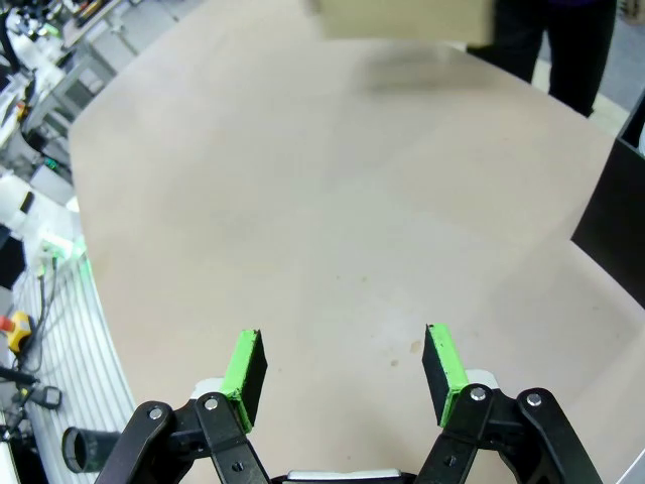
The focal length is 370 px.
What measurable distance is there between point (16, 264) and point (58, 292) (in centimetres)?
150.8

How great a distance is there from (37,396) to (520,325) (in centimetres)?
88.6

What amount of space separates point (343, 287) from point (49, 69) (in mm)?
2252

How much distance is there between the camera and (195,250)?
430mm

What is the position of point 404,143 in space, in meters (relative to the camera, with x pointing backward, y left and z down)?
(-0.387, -0.091, -0.117)

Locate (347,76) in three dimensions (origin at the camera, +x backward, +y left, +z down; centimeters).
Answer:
(-46.6, -3.4, -23.9)

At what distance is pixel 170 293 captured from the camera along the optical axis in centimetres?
41.8

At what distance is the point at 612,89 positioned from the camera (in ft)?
4.049

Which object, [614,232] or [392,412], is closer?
[614,232]

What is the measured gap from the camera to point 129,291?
447 millimetres

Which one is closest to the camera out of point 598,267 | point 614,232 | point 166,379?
point 614,232

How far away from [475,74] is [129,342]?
54.9cm

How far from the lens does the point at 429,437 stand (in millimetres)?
263

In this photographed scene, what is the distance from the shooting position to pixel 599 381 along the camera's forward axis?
0.746 ft

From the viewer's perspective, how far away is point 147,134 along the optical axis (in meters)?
0.593

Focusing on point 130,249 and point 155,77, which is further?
point 155,77

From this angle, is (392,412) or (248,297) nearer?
(392,412)

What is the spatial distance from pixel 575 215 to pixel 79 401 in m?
0.864

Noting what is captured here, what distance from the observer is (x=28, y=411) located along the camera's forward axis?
636mm

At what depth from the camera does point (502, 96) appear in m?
0.367

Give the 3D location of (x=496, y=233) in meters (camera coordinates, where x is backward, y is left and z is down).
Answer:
(-0.312, -0.159, -0.015)

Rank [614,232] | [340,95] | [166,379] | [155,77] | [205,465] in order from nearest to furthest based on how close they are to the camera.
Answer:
[614,232] < [205,465] < [166,379] < [340,95] < [155,77]

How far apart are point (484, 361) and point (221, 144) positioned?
429 mm
